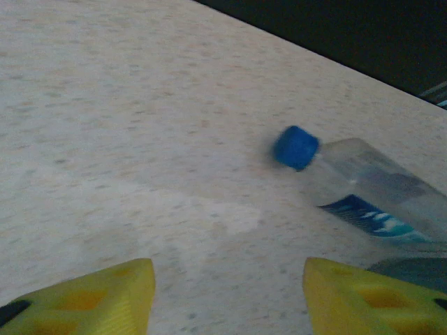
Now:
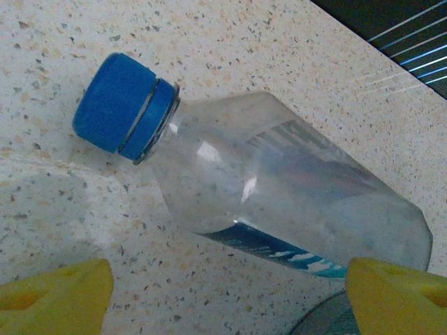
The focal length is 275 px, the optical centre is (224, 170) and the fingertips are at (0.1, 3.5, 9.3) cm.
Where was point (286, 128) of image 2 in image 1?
[367, 155]
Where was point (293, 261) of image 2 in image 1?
[375, 219]
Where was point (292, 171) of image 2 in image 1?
[372, 176]
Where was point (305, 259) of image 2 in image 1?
[382, 217]
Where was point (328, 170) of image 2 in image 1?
[392, 177]
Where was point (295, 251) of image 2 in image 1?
[378, 211]
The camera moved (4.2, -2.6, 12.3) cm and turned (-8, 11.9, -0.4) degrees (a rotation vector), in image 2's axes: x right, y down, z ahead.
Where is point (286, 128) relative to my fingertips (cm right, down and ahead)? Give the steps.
Same point in image 1: (367, 155)
Lens distortion: small, but the parallax is too slight for a reliable depth
Estimated depth ≈ 9.8 cm
Right of the camera = (x − centre x) × depth ÷ focal length = (286 − 224) × 9.8 ÷ 275 = 2.2 cm
Down from the camera = (y − centre y) × depth ÷ focal length = (128 − 170) × 9.8 ÷ 275 = -1.5 cm
From the fingertips = (right, down, depth) − fingertips = (2.2, -1.5, 9.8) − (0.1, 3.5, 9.3) = (2.1, -5.0, 0.5) cm
Would closing now pinch that exact spot? no
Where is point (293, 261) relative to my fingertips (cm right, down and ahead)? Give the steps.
Same point in image 1: (375, 219)
Lens distortion: small
Without the rotation = (375, 219) rotated by (8, -11.9, 0.4) degrees = (306, 178)
Parallax in y = 178 − 261 = -83 px
Pixels from centre = 178 − 170 = 8 px
Depth = (focal length × move down − pixels from centre × move ahead) ÷ parallax = (275 × (-2.6) − 8 × 12.3) ÷ (-83) = (-715 − 98.4) ÷ (-83) = -813.4 ÷ (-83) = 9.8 cm
Right of the camera = (x − centre x) × depth ÷ focal length = (293 − 224) × 9.8 ÷ 275 = 2.5 cm
Down from the camera = (y − centre y) × depth ÷ focal length = (261 − 170) × 9.8 ÷ 275 = 3.2 cm
From the fingertips = (right, down, depth) − fingertips = (2.5, 3.2, 9.8) − (0.1, 3.5, 9.3) = (2.4, -0.3, 0.5) cm
Would closing now pinch that exact spot? maybe
